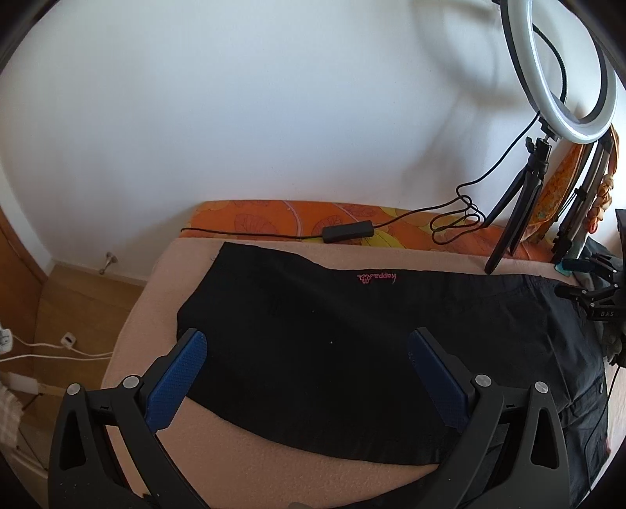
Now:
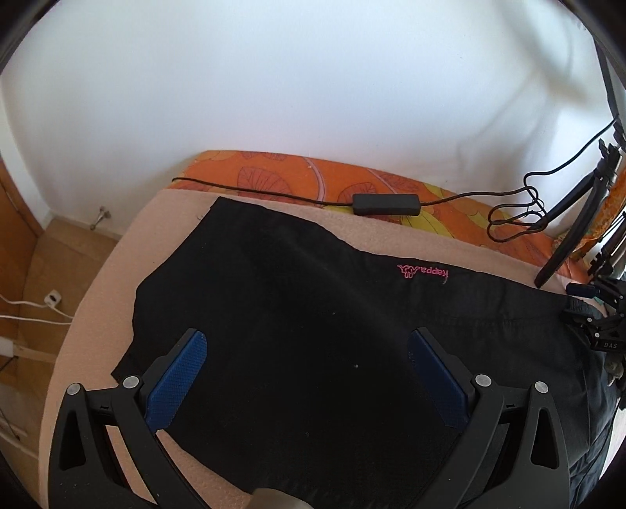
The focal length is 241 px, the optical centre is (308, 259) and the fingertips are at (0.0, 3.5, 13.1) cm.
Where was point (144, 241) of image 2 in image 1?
[170, 280]
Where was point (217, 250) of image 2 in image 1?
[230, 281]
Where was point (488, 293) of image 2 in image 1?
[432, 284]
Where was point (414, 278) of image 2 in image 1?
[371, 283]
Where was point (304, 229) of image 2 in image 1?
[288, 259]
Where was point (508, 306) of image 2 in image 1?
[453, 292]
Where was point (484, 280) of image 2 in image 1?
[427, 275]
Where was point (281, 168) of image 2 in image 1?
[267, 212]
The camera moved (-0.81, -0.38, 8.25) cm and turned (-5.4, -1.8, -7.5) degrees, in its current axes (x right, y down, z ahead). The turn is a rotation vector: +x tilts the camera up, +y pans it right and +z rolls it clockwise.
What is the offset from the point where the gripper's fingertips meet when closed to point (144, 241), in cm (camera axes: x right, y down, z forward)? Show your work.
In image 1: (170, 280)
Lens distortion: too large to triangulate
Estimated depth ≈ 19.2 cm
Right of the camera ≈ -15.8 cm
Down from the camera ≈ -1.8 cm
Offset = (right, down, depth) - fingertips = (-15.8, -1.8, 19.2) - (0.0, 3.5, 13.1) = (-15.8, -5.3, 6.1) cm
Would the fingertips close on that exact spot? no
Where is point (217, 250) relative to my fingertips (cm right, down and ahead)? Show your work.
In image 1: (230, 281)
Lens distortion: small
Without the rotation = (230, 281) rotated by (5.4, 1.8, 7.5) degrees = (238, 248)
Shift in x = 238 - 217 = 21 px
Pixels from centre = 238 - 308 = -70 px
Depth = (focal length · move right - pixels from centre · move ahead) / shift = (241 · (-0.81) - (-70) · 8.25) / 21 = (-195.21 - (-577.5)) / 21 = 382.29 / 21 = 18.2 cm
Right of the camera ≈ -7.3 cm
Down from the camera ≈ -0.8 cm
Offset = (right, down, depth) - fingertips = (-7.3, -0.8, 18.2) - (0.0, 3.5, 13.1) = (-7.3, -4.3, 5.1) cm
Would the fingertips close on that exact spot? no
